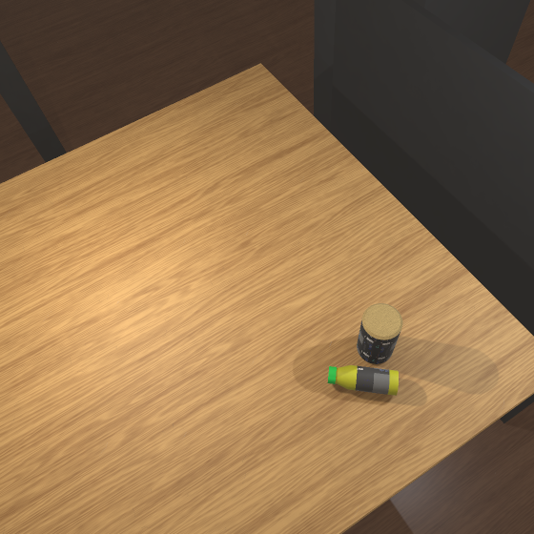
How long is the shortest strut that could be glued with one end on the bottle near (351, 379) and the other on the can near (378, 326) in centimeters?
1.5 cm.
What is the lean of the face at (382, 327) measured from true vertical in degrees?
90°.
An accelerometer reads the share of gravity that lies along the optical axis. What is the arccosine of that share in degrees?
31°.
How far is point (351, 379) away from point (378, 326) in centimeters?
11.0 cm.
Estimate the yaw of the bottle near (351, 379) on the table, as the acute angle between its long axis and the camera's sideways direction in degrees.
9°.
